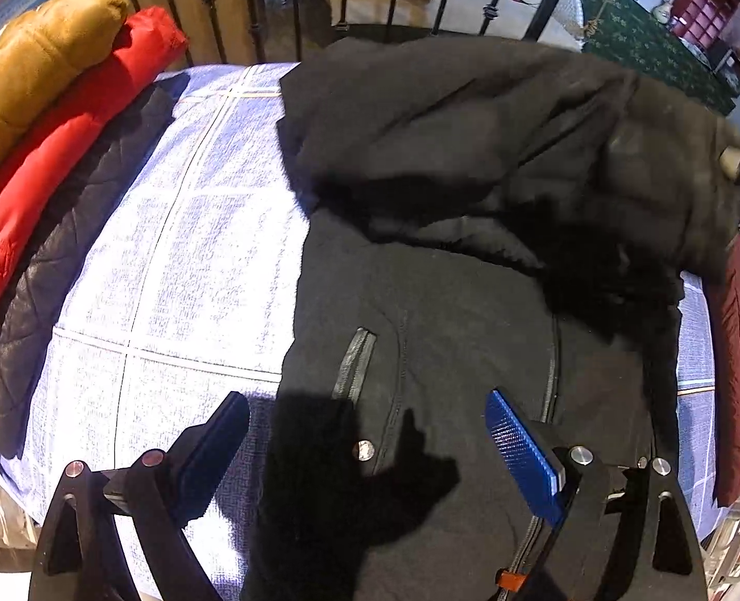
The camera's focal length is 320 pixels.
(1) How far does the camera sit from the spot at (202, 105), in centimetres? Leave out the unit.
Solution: 30.7
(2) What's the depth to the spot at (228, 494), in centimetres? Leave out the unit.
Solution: 19.5
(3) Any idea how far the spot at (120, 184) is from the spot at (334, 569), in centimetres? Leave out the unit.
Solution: 41.2
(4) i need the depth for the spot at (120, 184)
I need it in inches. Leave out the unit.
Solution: 10.0
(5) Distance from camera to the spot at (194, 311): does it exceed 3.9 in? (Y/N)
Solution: Y
